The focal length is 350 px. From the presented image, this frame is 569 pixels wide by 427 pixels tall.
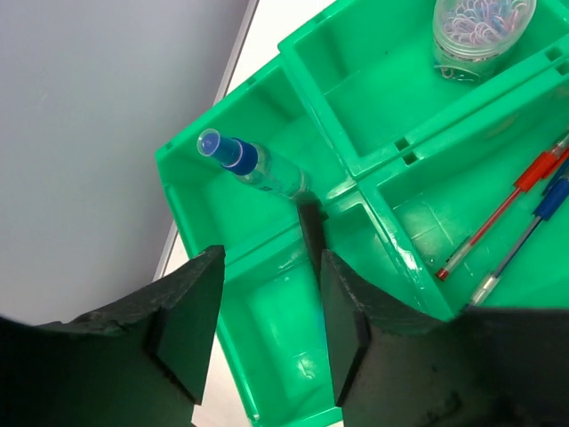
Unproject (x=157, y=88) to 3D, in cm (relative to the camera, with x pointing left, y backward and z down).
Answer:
(12.8, -35.0, -12.9)

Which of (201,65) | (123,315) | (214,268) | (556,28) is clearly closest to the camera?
(123,315)

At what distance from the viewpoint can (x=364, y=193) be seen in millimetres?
212

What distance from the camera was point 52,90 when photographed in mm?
270

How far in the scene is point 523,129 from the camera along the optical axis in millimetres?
235

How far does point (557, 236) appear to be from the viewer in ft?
0.770

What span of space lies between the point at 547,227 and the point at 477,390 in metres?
0.261

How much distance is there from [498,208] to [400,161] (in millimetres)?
97

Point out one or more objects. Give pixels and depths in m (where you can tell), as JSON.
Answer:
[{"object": "black highlighter", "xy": [309, 233], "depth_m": 0.211}, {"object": "blue pen", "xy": [526, 233], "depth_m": 0.236}, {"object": "red pen", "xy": [528, 177], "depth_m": 0.237}, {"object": "blue-capped bottle", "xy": [253, 166], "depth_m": 0.236}, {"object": "clear tub", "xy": [484, 34]}]

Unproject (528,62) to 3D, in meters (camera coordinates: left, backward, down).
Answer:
(-0.132, -0.187, -0.084)

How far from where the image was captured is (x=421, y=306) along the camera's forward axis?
0.192 metres

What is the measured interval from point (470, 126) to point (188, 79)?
296 millimetres

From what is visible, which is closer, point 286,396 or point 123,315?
point 123,315

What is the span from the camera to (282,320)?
1.019ft

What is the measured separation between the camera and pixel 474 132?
197 millimetres

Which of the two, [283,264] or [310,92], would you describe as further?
[283,264]

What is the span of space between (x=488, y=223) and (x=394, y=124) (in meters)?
0.106

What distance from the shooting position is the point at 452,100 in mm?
273
